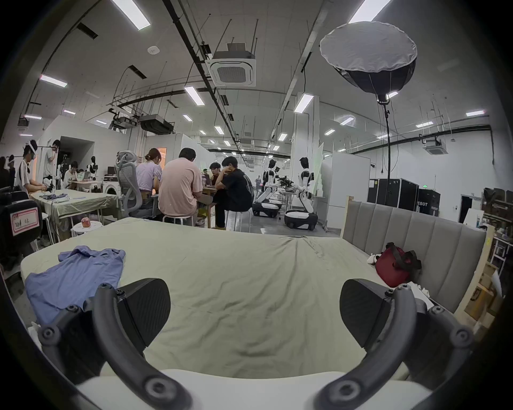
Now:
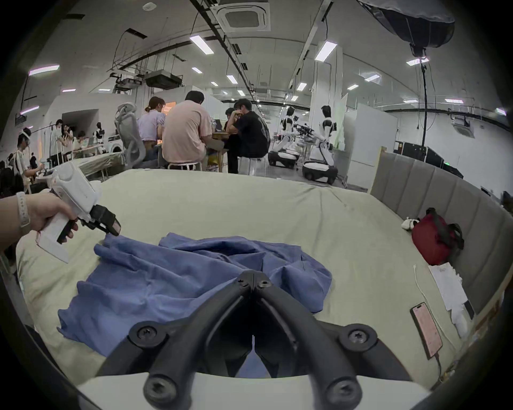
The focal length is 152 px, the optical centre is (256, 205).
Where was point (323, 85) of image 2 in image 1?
[302, 135]
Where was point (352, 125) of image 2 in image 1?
[328, 172]
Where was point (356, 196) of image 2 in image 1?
[329, 241]
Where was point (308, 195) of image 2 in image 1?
[285, 247]
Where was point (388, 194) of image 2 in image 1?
[356, 236]
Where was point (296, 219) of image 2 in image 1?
[275, 268]
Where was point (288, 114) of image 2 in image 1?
[270, 166]
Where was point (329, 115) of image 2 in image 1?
[306, 166]
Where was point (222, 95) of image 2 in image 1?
[209, 144]
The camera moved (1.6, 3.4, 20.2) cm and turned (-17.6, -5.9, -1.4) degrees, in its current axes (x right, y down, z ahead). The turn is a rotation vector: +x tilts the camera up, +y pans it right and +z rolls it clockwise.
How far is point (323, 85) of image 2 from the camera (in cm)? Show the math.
Same point in image 1: (302, 135)
Lens distortion: too large to triangulate
Estimated depth ~ 415.1 cm
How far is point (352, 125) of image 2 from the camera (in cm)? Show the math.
Same point in image 1: (328, 172)
Lens distortion: too large to triangulate
Estimated depth ~ 250.4 cm
